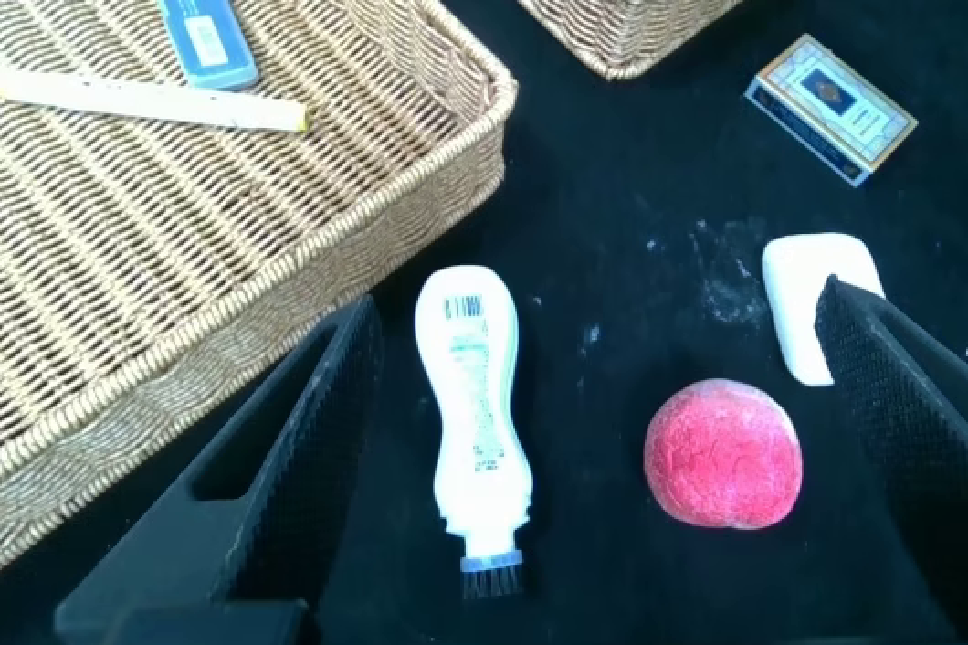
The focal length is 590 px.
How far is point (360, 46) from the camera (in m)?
0.355
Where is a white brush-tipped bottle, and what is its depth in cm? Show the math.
Position in the image: (466, 317)
Edge pixels: (459, 268), (498, 594)
Apparent size = √((498 - 459)² + (594 - 268)²) = 328 px
Real size ≈ 14.6 cm
Distance from the camera = focal length × real size / apparent size = 590 × 14.6 / 328 = 26.3 cm
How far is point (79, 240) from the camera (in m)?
0.288
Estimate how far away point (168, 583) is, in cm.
6.3
